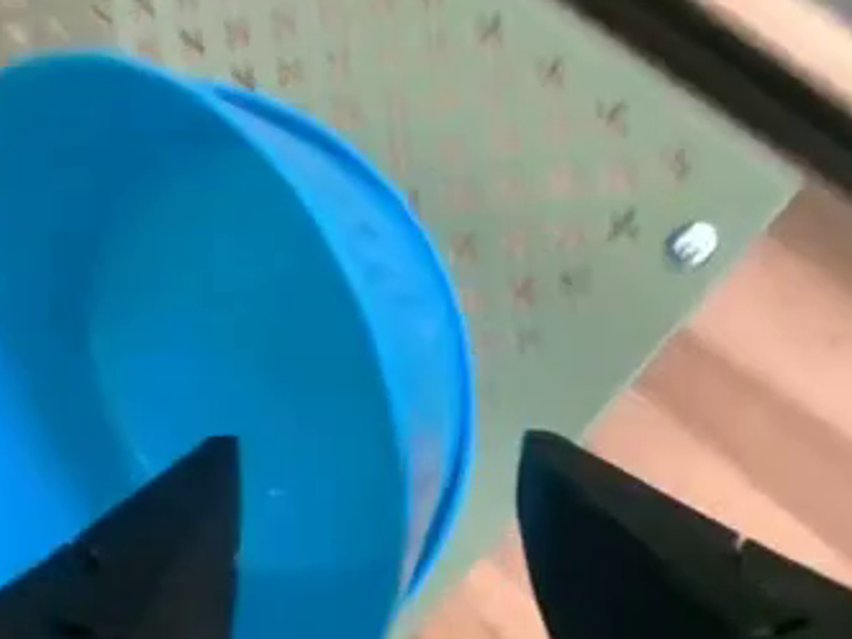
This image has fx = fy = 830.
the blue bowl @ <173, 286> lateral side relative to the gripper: left
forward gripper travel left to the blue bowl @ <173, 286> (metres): 0.088
